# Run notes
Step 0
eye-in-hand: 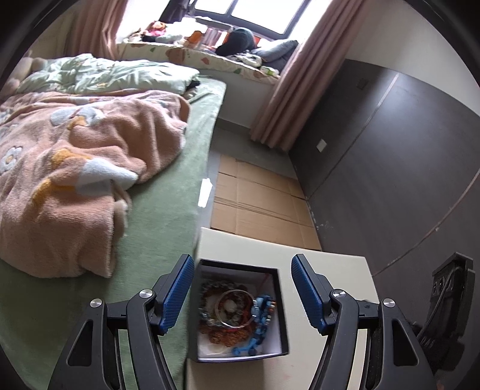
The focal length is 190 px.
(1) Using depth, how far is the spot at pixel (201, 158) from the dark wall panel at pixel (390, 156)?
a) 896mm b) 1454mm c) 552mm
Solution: a
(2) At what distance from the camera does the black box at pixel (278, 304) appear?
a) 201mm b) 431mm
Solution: a
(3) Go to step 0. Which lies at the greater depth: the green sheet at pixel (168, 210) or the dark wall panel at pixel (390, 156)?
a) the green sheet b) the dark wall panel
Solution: b
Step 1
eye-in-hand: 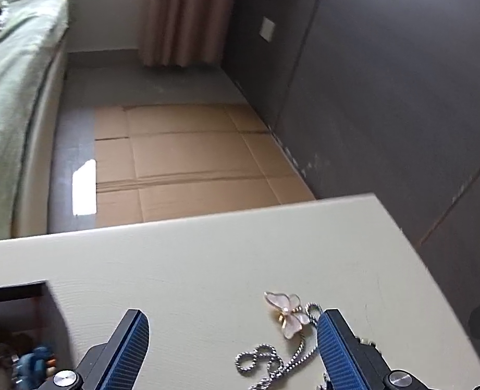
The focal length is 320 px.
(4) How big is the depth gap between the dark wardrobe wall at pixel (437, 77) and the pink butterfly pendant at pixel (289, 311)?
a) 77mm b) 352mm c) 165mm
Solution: b
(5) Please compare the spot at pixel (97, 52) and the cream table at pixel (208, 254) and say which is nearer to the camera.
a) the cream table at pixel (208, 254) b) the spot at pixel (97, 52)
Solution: a
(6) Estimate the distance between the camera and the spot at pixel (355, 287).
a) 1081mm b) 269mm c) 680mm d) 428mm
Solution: b
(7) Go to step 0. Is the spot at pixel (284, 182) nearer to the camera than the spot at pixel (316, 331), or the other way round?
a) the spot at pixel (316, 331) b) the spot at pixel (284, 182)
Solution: a
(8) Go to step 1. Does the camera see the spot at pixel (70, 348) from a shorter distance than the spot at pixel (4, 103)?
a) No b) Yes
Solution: b
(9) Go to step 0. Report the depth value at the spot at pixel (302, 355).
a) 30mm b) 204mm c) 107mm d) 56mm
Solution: b
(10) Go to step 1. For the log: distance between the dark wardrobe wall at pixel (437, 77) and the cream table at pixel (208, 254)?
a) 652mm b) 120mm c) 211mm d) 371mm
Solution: a
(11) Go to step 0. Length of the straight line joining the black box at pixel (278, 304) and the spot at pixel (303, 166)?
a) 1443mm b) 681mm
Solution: a
